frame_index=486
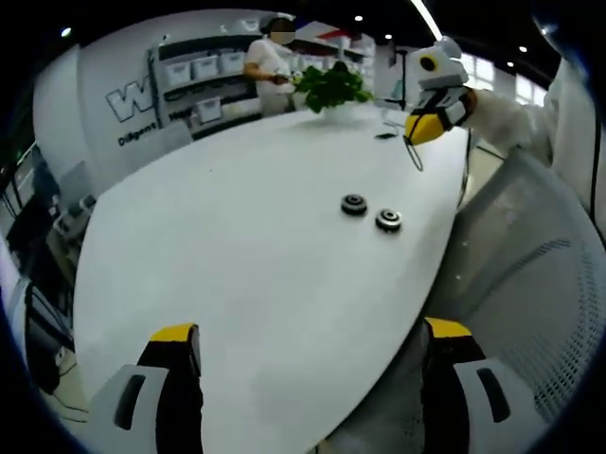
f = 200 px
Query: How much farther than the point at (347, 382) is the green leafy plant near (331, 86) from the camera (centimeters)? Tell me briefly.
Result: 55.3cm behind.
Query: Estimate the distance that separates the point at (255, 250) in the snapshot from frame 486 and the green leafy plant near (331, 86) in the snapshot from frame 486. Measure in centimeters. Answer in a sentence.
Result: My estimate is 79.4cm.
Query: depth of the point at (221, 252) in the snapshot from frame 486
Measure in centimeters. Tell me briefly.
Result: Looks like 27.4cm.
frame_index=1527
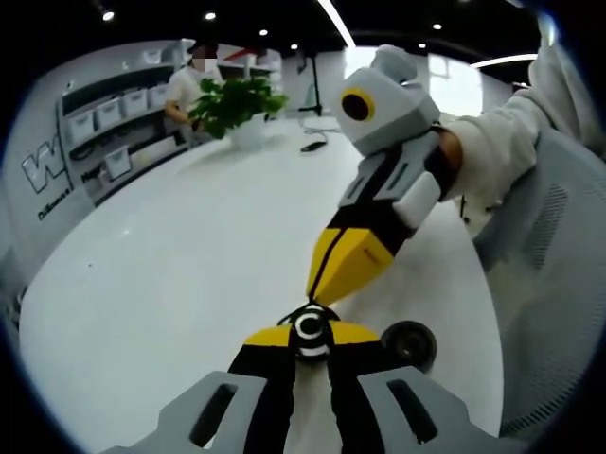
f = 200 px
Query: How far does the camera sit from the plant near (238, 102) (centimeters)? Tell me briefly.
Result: 53.4cm from the camera.
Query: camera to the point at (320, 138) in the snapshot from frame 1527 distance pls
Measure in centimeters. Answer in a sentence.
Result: That's 70.9cm.
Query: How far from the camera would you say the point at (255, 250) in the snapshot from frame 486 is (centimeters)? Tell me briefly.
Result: 27.5cm from the camera.
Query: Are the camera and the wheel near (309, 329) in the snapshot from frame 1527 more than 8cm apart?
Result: Yes
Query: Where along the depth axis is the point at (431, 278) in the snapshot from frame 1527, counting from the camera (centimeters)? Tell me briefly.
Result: Depth: 16.2cm.
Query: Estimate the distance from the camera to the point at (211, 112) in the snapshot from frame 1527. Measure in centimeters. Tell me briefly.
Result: Approximately 53.8cm.
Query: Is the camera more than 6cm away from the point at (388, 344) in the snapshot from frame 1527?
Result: Yes
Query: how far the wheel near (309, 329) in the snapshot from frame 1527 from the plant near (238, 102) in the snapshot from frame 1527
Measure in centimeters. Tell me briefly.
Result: Approximately 67.9cm.
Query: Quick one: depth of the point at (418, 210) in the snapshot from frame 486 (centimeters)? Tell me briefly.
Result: 32.7cm or so.
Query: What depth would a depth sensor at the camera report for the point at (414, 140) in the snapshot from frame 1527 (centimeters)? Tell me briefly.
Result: About 11.8cm from the camera.
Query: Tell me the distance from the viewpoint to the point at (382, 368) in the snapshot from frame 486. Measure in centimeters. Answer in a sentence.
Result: The depth is 14.9cm.
